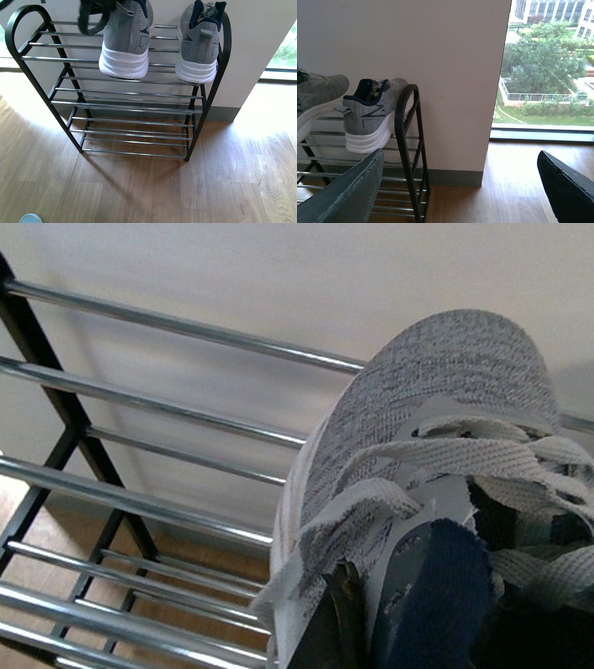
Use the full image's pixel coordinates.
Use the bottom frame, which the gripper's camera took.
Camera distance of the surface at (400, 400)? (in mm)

Roughly 146 millimetres.

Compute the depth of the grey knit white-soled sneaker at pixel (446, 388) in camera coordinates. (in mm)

Maybe 142 millimetres.

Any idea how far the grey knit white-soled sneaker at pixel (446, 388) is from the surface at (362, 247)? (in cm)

Looks like 15.3 centimetres.

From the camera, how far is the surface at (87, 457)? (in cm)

49.2 centimetres.

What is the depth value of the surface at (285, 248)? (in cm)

About 28.3 centimetres from the camera.

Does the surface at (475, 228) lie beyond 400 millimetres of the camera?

Nope

